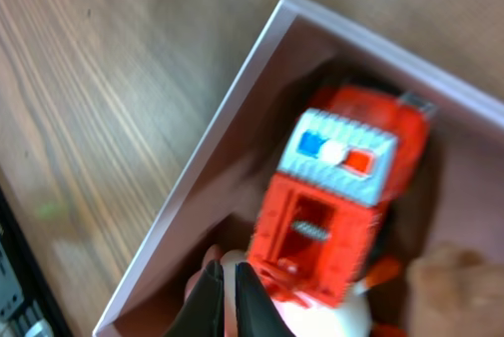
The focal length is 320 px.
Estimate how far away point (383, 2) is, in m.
0.178
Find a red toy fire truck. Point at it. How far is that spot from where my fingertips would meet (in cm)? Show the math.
Where the fingertips would meet: pixel (234, 275), depth ≈ 9.5 cm
Red toy fire truck: pixel (356, 141), depth ≈ 12.4 cm
Forward = object depth - fingertip depth = 12.4 - 9.5 = 2.9 cm
Right of the fingertips ≈ 4.7 cm
Down from the fingertips ≈ -4.0 cm
Straight-line distance = sqrt(forward^2 + right^2 + down^2) = sqrt(2.9^2 + 4.7^2 + (-4.0)^2) = 6.8 cm
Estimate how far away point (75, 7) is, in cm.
29.8
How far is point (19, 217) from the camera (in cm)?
36.6
